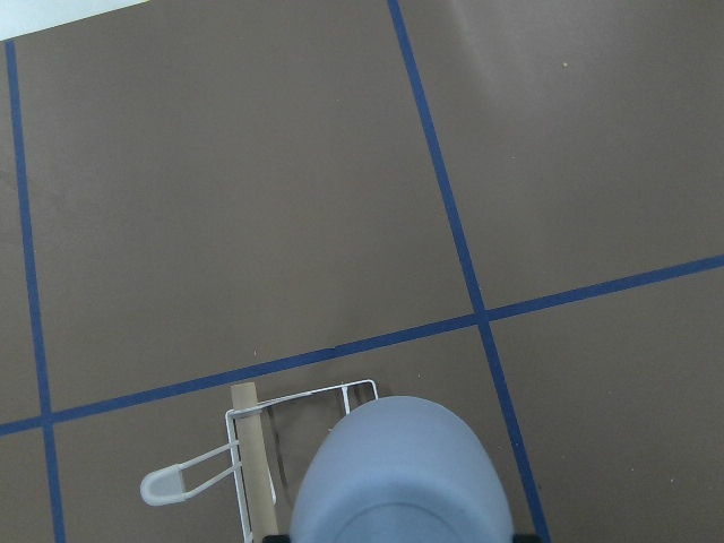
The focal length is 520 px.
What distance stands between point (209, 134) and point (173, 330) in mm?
194

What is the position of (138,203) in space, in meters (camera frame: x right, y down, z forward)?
(-0.217, -0.069, 0.509)

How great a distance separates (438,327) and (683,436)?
21.7cm

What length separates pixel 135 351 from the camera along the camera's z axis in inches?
19.03

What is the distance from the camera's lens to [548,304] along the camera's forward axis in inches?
18.02

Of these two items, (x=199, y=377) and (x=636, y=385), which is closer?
(x=636, y=385)

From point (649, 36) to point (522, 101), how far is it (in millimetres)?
136

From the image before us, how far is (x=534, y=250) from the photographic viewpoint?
18.39 inches

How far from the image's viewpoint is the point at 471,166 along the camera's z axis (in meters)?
0.486

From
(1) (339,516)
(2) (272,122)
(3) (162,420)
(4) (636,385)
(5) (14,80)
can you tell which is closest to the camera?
(1) (339,516)

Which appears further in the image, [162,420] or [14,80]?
[14,80]

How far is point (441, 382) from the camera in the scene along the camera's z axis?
0.454m

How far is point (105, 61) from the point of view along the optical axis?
542 millimetres

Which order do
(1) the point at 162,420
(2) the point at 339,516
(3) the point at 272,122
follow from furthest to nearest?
(3) the point at 272,122, (1) the point at 162,420, (2) the point at 339,516

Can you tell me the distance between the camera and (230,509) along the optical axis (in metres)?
0.450

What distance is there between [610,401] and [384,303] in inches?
8.13

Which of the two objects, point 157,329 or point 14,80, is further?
point 14,80

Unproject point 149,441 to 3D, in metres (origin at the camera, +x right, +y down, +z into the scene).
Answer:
(-0.189, 0.150, 0.467)

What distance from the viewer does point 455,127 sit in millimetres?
494

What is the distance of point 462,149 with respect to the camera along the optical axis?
0.490 metres

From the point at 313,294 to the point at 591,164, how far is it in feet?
0.912

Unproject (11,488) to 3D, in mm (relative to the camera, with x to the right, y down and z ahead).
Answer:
(-316, 194, 471)

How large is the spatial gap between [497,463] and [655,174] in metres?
0.291
